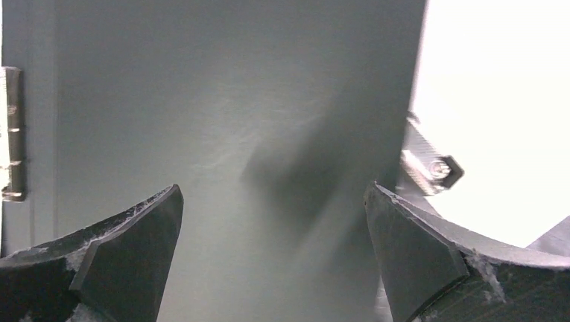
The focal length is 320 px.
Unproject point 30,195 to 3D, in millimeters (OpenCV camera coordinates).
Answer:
(-194, 26, 239)

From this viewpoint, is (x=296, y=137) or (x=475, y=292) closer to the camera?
(x=475, y=292)

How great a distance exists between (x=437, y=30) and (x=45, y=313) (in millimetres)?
220

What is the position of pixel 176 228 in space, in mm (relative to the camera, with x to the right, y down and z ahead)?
(-48, 30, 141)

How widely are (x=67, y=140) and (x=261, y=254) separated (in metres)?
0.16

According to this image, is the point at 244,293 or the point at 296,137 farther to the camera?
the point at 244,293

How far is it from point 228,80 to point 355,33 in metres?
0.09

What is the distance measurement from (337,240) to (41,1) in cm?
26.3

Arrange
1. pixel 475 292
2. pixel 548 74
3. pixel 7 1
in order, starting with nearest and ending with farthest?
pixel 475 292 < pixel 548 74 < pixel 7 1

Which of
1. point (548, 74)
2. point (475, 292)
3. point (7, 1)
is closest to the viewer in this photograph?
point (475, 292)

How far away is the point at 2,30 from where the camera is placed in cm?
22.1

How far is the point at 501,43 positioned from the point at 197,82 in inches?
7.42

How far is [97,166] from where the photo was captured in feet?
0.75

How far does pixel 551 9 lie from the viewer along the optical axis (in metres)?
0.18

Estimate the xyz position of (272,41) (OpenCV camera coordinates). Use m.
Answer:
(-0.008, -0.077, 0.205)

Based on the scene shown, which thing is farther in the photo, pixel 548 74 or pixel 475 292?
pixel 548 74

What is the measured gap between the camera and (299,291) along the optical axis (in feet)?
0.76

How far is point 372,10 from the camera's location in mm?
196

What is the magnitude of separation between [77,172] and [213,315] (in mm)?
146

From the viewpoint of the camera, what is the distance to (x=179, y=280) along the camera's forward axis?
9.37 inches

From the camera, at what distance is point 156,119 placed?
220 mm

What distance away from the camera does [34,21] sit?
21.7 centimetres

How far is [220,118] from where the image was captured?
0.22 metres
